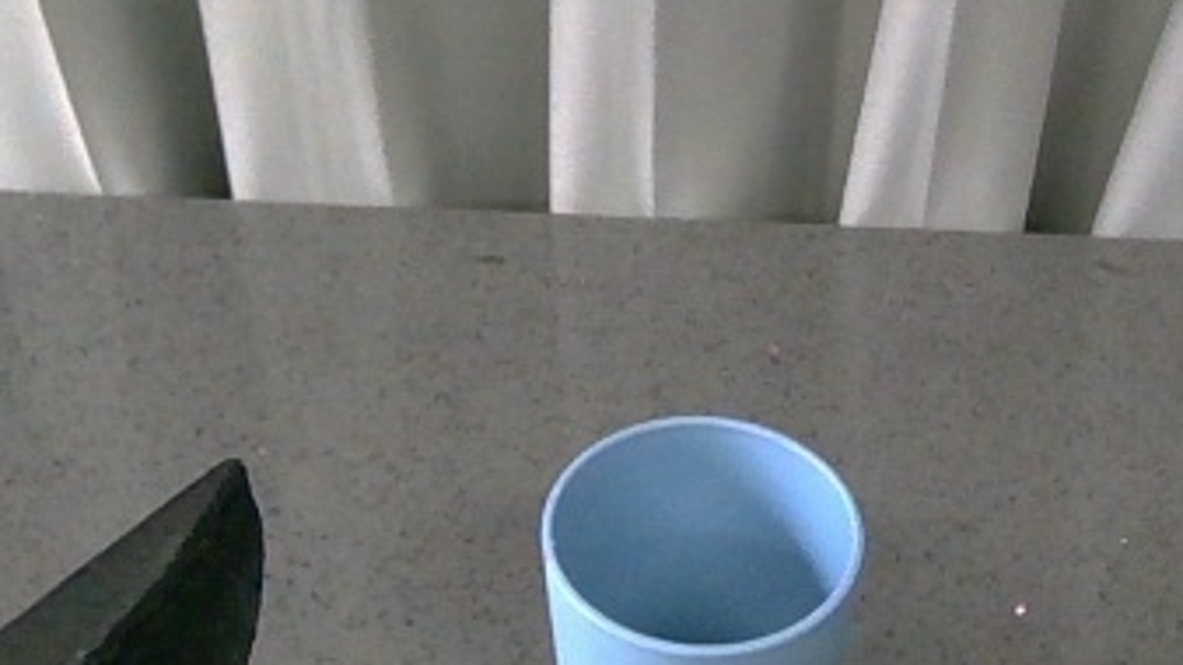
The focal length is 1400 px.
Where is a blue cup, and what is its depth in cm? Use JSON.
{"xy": [705, 540], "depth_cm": 38.5}
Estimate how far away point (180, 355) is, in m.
0.558
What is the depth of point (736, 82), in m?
0.619
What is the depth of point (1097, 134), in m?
0.638
